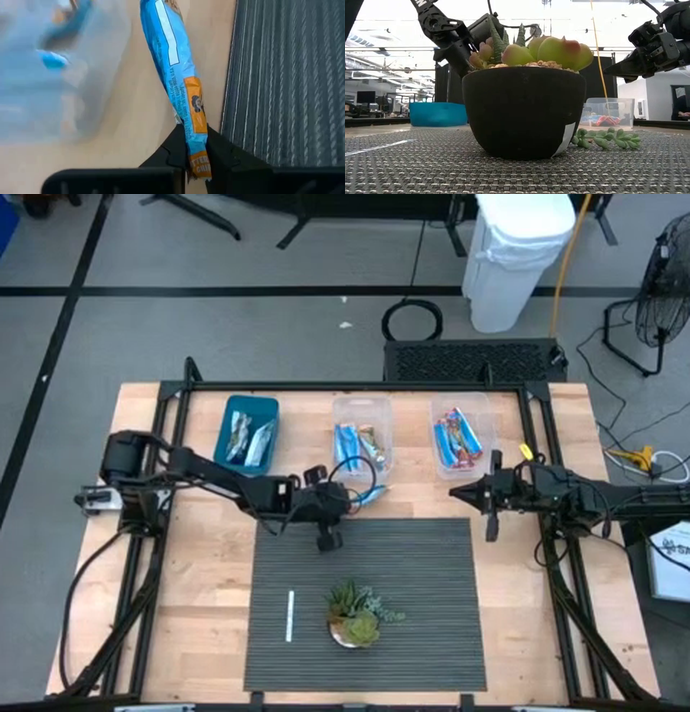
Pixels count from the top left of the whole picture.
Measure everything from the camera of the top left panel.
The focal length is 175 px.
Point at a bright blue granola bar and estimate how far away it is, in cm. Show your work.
Location: (175, 70)
Edges: (166, 91), (200, 81)
Apparent size = sqrt((200 - 166)^2 + (91 - 81)^2) = 35 px
True size: about 1.9 cm
Distance from the camera = focal length * true size / apparent size = 175 * 1.9 / 35 = 9.5 cm
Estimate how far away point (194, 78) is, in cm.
9.0
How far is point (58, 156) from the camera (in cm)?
12.8
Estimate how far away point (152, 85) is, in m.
0.13
